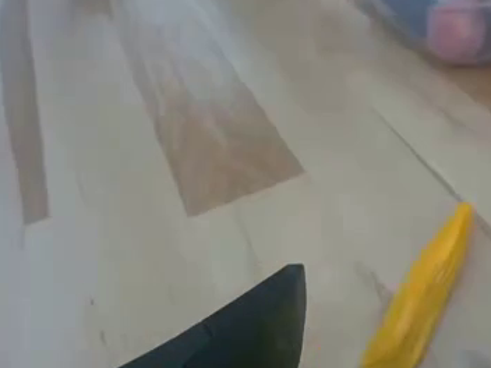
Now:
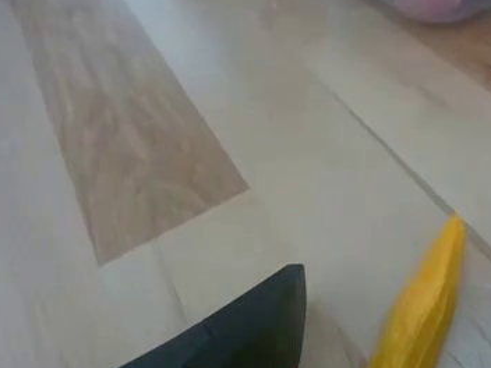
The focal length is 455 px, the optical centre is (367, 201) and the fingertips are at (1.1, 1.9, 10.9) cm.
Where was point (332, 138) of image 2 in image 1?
[372, 143]
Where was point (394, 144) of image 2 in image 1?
[422, 151]
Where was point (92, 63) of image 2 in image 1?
[179, 71]
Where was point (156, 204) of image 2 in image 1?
[233, 177]
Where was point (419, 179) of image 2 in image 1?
[440, 177]
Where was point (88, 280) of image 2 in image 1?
[180, 227]
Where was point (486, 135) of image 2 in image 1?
out of view
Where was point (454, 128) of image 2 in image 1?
[471, 145]
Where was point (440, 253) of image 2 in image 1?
[453, 227]
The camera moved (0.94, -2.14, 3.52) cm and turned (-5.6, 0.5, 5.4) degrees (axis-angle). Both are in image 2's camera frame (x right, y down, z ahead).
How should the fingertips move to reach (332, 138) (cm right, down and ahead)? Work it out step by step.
Same point in image 1: (372, 143)
Lens distortion: small
With the camera's turn undone = (372, 143) rotated by (5.6, -0.5, -5.4) degrees = (360, 97)
Disparity in y = 97 - 138 = -41 px
Pixels from centre = 97 - 201 = -104 px
Depth = (focal length * move down - pixels from centre * move ahead) / disparity = (455 * (-2.14) - (-104) * 3.52) / (-41) = (-973.7 - (-366.08)) / (-41) = -607.62 / (-41) = 14.8 cm
Right of the camera = (x - centre x) * depth / focal length = (332 - 367) * 14.8 / 455 = -1.1 cm
Down from the camera = (y - centre y) * depth / focal length = (138 - 201) * 14.8 / 455 = -2.0 cm
Offset = (right, down, depth) - fingertips = (-1.1, -2.0, 14.8) - (1.1, 1.9, 10.9) = (-2.2, -3.9, 3.9) cm
Between the fingers? no
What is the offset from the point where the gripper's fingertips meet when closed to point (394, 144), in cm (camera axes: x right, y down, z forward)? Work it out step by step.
Same point in image 1: (422, 151)
Lens distortion: small
With the camera's turn undone = (422, 151) rotated by (5.6, -0.5, -5.4) degrees = (412, 101)
Disparity in y = 101 - 144 = -43 px
Pixels from centre = 101 - 201 = -100 px
Depth = (focal length * move down - pixels from centre * move ahead) / disparity = (455 * (-2.14) - (-100) * 3.52) / (-43) = (-973.7 - (-352)) / (-43) = -621.7 / (-43) = 14.5 cm
Right of the camera = (x - centre x) * depth / focal length = (394 - 367) * 14.5 / 455 = 0.9 cm
Down from the camera = (y - centre y) * depth / focal length = (144 - 201) * 14.5 / 455 = -1.8 cm
Offset = (right, down, depth) - fingertips = (0.9, -1.8, 14.5) - (1.1, 1.9, 10.9) = (-0.2, -3.7, 3.6) cm
Between the fingers? no
